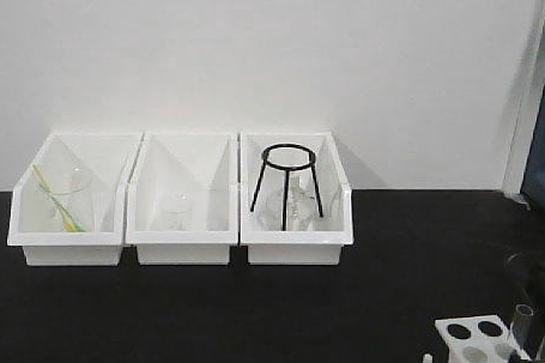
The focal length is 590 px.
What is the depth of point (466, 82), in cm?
96.5
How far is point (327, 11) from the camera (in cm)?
90.9
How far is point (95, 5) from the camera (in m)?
0.902
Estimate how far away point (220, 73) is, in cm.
94.8
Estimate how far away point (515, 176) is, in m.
1.015
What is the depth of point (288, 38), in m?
0.924
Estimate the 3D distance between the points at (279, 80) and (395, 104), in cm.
19.6
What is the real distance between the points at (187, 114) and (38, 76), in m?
0.246
